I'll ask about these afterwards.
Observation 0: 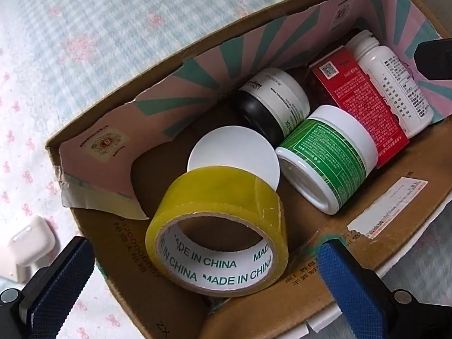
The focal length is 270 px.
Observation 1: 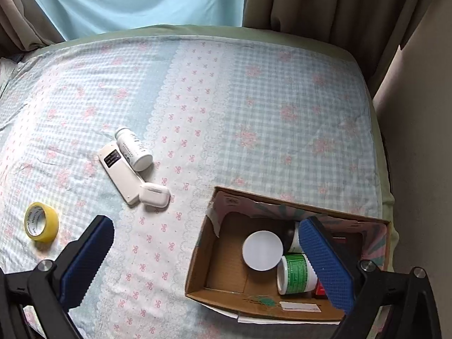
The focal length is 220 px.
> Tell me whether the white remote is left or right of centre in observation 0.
left
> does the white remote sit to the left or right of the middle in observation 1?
left
